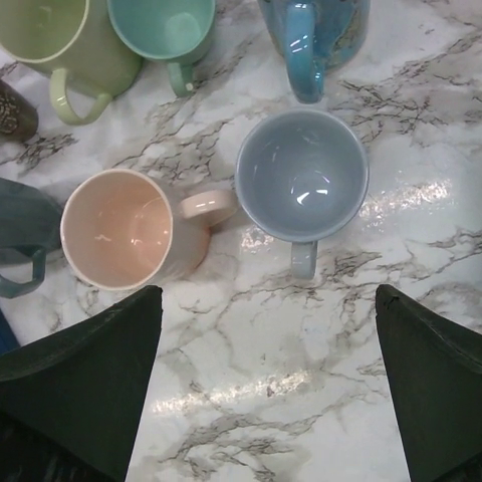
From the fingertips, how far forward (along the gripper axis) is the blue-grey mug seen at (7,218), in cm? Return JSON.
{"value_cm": 13.0}
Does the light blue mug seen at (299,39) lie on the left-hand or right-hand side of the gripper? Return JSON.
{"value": "right"}
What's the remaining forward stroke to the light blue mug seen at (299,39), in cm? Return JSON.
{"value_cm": 17.6}
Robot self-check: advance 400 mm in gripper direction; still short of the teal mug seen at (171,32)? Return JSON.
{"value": false}
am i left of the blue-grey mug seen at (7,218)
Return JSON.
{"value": false}
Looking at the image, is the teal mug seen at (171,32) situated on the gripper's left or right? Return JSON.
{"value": "left"}
